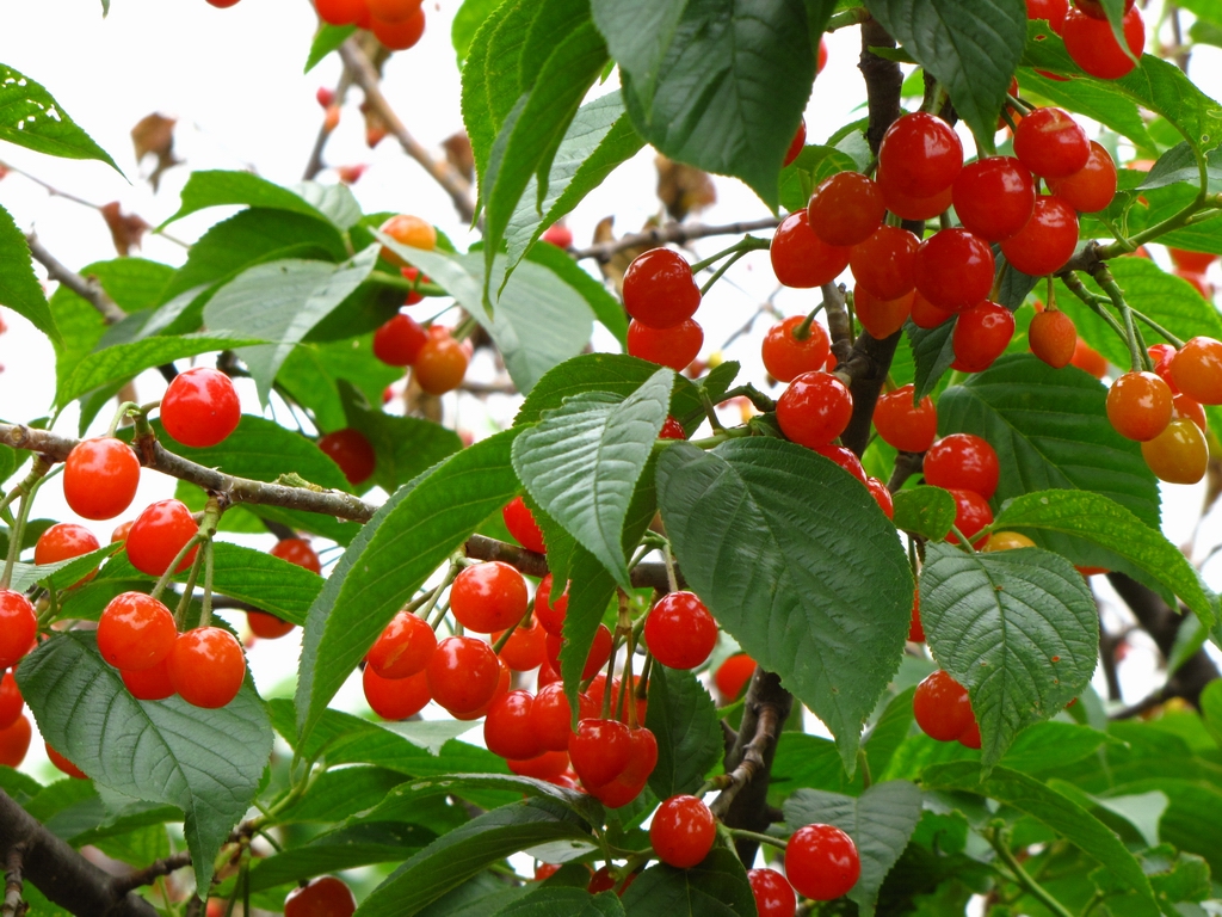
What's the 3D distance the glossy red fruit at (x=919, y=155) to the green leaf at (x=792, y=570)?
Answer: 89 millimeters
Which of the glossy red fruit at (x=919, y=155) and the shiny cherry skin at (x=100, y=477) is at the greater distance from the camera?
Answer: The shiny cherry skin
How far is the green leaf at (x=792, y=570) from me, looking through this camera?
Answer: 358 millimeters
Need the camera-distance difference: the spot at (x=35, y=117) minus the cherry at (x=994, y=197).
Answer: 74 millimeters
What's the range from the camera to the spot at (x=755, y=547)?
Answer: 358 millimeters
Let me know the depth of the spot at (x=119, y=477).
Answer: 429 millimeters
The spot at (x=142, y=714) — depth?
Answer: 454 millimeters
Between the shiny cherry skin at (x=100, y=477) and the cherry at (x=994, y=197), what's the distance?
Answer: 214 millimeters
